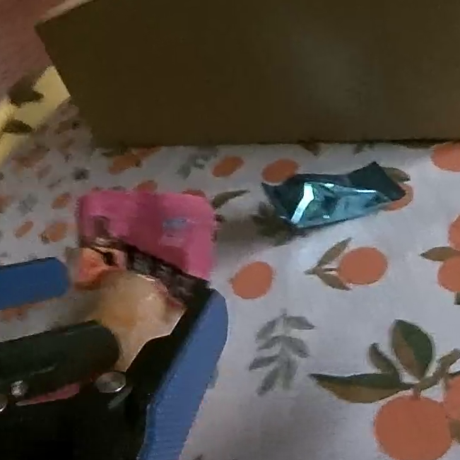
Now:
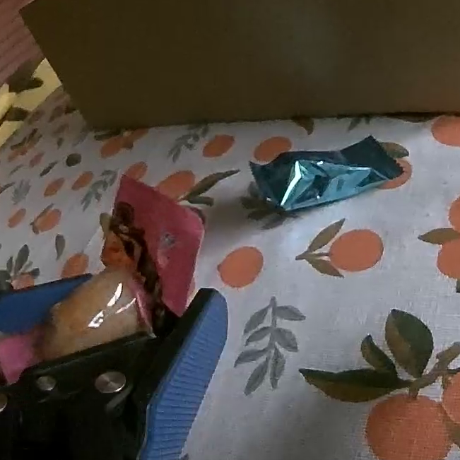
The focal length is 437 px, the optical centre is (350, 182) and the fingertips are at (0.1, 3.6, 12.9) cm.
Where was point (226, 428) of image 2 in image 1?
[240, 428]
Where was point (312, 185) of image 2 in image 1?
[321, 205]
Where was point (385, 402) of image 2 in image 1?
[390, 402]
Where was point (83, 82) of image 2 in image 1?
[96, 102]
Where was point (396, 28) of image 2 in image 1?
[401, 61]
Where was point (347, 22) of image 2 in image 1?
[355, 54]
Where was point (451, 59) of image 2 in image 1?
[451, 90]
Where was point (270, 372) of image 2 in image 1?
[283, 375]
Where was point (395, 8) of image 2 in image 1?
[400, 42]
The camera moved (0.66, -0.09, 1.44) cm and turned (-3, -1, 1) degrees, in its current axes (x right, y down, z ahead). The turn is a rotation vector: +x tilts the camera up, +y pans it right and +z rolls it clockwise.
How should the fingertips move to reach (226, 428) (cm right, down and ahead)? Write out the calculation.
Match in image 1: (240, 428)
Lens distortion: too large to triangulate
Estimated depth ≈ 12.5 cm
Right of the camera ≈ -4.1 cm
Down from the camera ≈ 8.2 cm
From the fingertips = (right, down, depth) − fingertips = (-4.1, 8.2, 12.5) − (0.1, 3.6, 12.9) = (-4.2, 4.6, -0.4) cm
Between the fingers? no
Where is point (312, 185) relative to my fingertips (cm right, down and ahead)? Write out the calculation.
Match in image 1: (321, 205)
Lens distortion: small
With the camera's turn undone = (321, 205) rotated by (3, 1, -1) degrees = (329, 183)
Parallax in x = 329 − 312 = 17 px
Pixels from centre = 329 − 350 = -21 px
Depth = (focal length × move right − pixels from centre × move ahead) / parallax = (437 × 0.66 − (-21) × 1.44) / 17 = (288.42 − (-30.24)) / 17 = 318.66 / 17 = 18.7 cm
Right of the camera = (x − centre x) × depth / focal length = (312 − 350) × 18.7 / 437 = -1.6 cm
Down from the camera = (y − centre y) × depth / focal length = (185 − 182) × 18.7 / 437 = 0.1 cm
From the fingertips = (right, down, depth) − fingertips = (-1.6, 0.1, 18.7) − (0.1, 3.6, 12.9) = (-1.7, -3.5, 5.8) cm
Between the fingers? no
